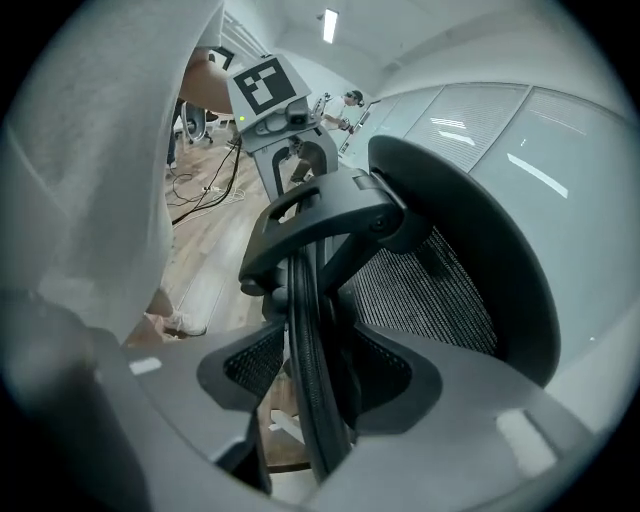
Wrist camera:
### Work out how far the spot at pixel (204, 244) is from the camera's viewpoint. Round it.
108 centimetres

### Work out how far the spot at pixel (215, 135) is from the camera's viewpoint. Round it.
269 centimetres

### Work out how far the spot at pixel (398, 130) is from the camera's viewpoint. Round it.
166 centimetres

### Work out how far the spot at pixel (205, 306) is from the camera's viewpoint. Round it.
84 centimetres

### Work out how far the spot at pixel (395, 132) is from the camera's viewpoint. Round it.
171 centimetres

